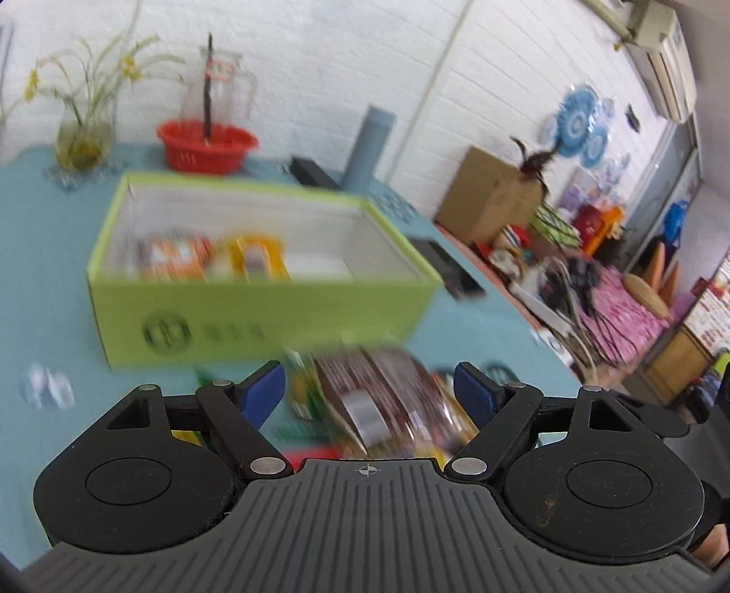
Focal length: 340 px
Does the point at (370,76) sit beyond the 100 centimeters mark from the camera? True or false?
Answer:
False.
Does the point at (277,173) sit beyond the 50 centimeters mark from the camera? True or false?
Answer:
True.
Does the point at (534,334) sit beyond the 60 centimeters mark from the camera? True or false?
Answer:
False.
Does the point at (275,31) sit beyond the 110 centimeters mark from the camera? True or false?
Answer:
False.
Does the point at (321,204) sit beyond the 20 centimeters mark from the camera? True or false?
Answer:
True.
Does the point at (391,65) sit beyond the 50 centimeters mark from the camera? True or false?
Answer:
True.
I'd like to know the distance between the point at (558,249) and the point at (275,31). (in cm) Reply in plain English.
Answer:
The distance separating the point at (558,249) and the point at (275,31) is roughly 93.3 centimeters.
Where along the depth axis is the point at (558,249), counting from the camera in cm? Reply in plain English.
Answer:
Along the camera's viewing axis, the point at (558,249) is 90.3 centimeters out.
